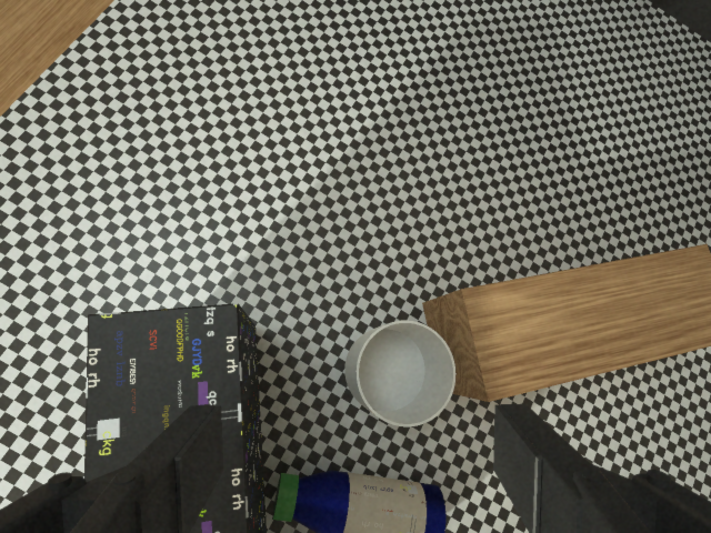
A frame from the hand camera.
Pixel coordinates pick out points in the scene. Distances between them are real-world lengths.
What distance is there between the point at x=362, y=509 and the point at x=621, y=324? roughly 23.2 cm
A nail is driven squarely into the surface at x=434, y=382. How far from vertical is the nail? roughly 88 degrees
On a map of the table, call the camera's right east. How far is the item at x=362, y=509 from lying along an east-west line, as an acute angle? roughly 10 degrees
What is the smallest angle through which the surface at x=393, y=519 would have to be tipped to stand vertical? roughly 87 degrees
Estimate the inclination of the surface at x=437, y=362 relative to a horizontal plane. roughly 89 degrees
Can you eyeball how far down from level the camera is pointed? roughly 74 degrees
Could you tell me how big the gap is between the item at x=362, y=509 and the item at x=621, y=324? roughly 7.0 cm
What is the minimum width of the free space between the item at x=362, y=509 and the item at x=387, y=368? roughly 4.4 cm
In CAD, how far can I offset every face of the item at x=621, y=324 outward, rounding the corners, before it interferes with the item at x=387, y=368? roughly 0.8 cm
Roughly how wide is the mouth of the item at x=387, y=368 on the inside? roughly 7.0 cm
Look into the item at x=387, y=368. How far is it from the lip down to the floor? roughly 5.7 cm
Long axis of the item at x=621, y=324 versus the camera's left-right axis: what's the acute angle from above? roughly 11 degrees
